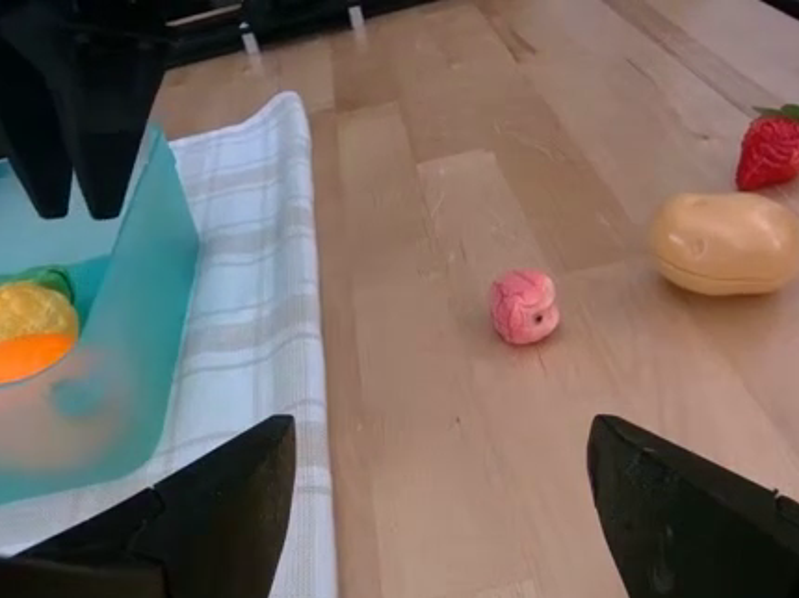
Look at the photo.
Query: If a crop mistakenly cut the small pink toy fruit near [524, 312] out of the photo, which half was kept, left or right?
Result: Left.
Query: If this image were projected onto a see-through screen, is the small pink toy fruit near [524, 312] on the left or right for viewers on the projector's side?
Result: Right.
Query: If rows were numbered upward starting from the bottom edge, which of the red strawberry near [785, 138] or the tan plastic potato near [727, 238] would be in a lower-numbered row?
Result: The tan plastic potato.
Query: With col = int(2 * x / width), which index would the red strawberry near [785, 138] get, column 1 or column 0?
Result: Column 1.
